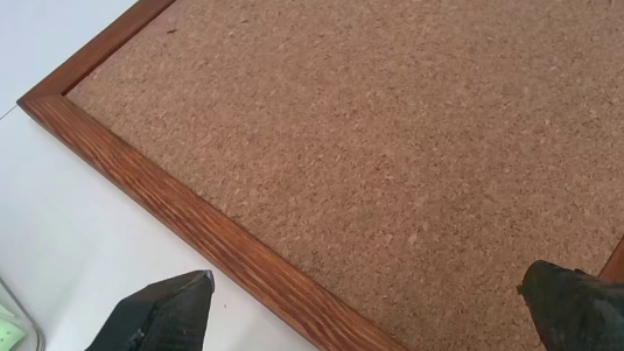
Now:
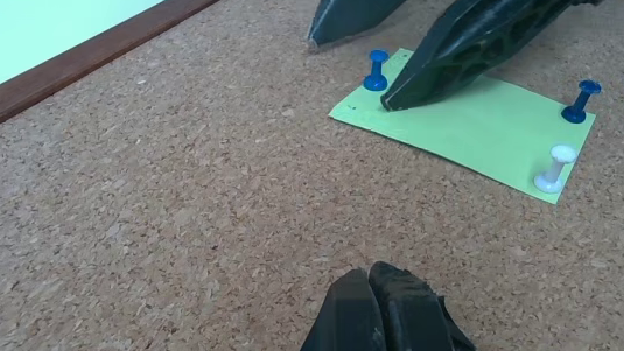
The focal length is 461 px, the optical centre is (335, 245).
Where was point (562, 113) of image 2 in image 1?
out of view
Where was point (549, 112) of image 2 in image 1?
out of view
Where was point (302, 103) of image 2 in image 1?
out of view
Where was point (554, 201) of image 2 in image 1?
out of view
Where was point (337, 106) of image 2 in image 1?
out of view
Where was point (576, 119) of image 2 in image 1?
out of view
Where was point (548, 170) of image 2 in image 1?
out of view
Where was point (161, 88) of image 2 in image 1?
out of view
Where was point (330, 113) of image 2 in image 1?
out of view
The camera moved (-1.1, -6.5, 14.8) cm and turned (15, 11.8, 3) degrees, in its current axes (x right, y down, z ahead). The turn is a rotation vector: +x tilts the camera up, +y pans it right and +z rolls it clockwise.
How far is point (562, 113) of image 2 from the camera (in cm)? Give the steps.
In image 1: out of view, so can't triangulate
Depth by eye ~ 15.0 cm
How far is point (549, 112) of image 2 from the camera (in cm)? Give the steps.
In image 1: out of view, so can't triangulate
Depth by eye ~ 15.2 cm
